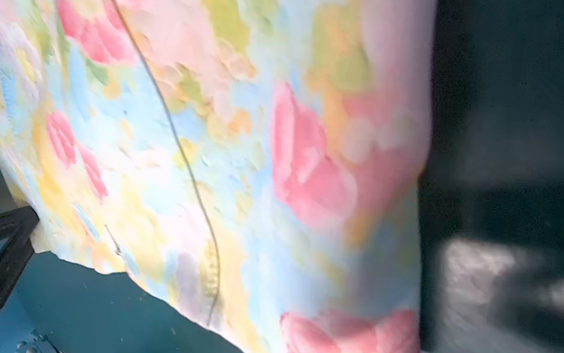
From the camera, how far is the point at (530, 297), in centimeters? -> 8.9 cm or so.
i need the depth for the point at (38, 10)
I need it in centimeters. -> Depth: 19.5 cm.
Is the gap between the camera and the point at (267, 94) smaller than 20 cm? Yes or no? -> Yes.
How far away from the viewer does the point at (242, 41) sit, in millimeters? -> Approximately 108 mm.
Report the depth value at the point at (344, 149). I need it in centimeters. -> Estimated at 8.7 cm.
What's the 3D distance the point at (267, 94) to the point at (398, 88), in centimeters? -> roughly 3.6 cm
